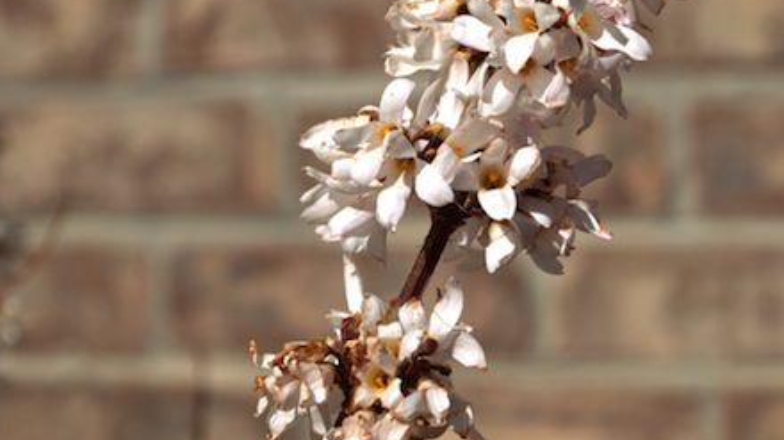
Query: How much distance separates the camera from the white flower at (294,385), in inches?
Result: 22.2 in
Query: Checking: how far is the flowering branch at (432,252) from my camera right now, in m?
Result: 0.564 m
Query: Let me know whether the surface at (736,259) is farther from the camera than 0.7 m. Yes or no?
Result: yes
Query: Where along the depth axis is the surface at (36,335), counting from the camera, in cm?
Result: 130.5 cm
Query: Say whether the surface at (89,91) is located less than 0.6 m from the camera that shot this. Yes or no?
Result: no
